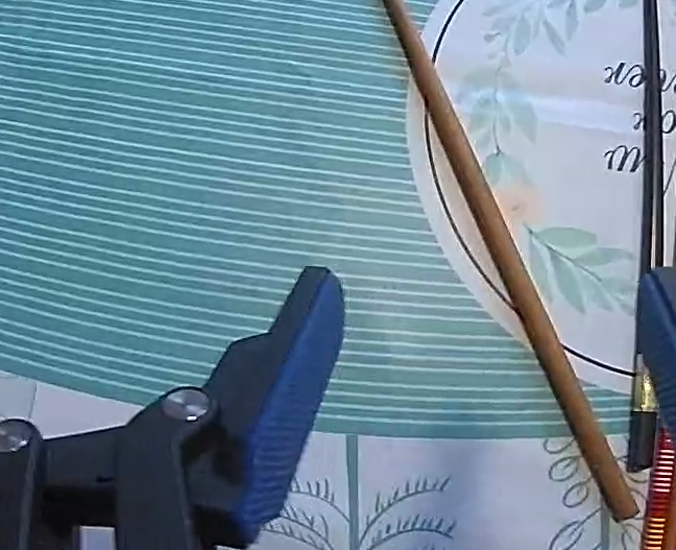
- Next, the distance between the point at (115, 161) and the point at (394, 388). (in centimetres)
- 12.0 centimetres.
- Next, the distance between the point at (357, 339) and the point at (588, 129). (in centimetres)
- 11.7 centimetres.
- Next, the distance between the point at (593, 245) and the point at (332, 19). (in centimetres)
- 12.8 centimetres.
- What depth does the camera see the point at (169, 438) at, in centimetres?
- 8.5 centimetres.
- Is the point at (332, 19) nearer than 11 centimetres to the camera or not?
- No.
